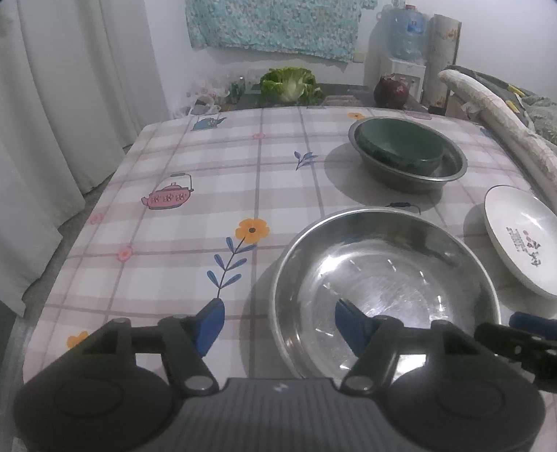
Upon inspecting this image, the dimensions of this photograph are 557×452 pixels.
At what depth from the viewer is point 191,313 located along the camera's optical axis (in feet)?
0.73

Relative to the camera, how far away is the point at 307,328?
0.685 feet

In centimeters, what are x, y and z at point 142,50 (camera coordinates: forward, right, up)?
(120.8, -79.6, 105.4)

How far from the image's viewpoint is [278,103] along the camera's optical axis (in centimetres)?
63.7

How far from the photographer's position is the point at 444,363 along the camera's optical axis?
58 mm

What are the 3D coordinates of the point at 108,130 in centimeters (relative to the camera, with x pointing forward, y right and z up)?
(127.2, -97.6, 56.4)

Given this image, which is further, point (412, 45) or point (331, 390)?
point (412, 45)

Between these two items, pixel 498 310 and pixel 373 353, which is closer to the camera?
pixel 373 353

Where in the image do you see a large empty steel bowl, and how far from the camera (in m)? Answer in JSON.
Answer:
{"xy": [383, 283], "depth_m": 0.232}

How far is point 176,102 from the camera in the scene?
1636 mm

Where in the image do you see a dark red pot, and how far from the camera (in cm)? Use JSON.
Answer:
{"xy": [390, 91], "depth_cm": 59.8}

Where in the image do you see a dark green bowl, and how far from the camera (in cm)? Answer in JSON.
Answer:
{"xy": [399, 144], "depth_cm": 34.5}

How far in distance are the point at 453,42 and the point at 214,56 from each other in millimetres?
1815

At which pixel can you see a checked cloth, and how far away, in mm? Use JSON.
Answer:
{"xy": [205, 211], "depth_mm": 315}

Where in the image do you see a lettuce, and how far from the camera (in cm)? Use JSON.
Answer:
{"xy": [290, 84], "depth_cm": 62.8}

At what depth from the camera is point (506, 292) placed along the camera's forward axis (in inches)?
8.27

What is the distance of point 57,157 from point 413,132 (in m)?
1.32

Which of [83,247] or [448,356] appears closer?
[448,356]

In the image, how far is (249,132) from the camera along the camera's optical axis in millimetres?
449

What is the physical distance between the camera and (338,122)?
468 mm

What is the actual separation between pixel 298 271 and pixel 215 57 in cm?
212.3

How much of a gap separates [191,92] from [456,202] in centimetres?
198.2
